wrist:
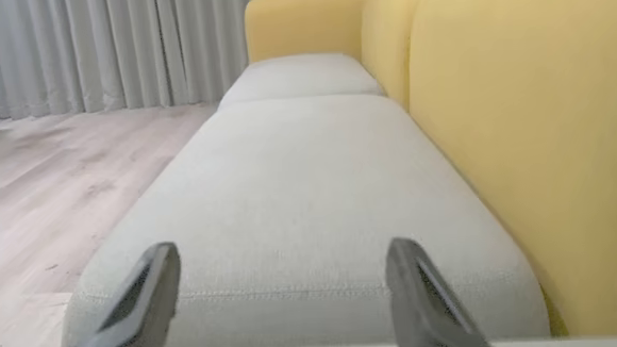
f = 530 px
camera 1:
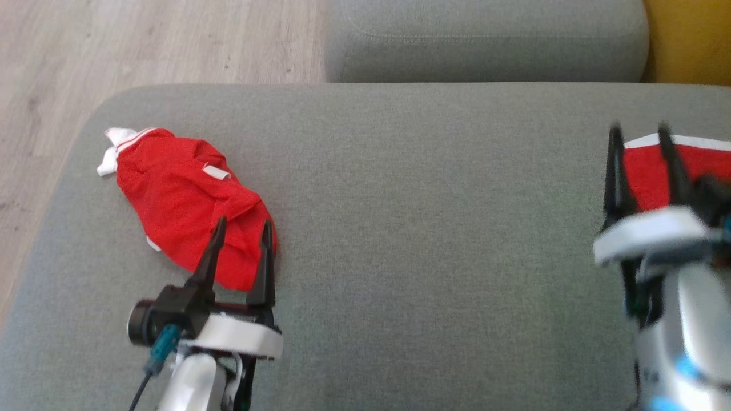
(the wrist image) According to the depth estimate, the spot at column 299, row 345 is 56cm from the camera.
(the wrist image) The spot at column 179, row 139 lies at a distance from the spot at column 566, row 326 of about 225cm.
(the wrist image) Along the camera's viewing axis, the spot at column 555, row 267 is 62cm out.
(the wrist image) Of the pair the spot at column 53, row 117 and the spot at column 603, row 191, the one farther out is the spot at column 53, row 117.
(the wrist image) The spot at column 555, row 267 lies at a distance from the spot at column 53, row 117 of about 352cm.
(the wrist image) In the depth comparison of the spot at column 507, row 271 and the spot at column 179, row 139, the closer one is the spot at column 507, row 271.
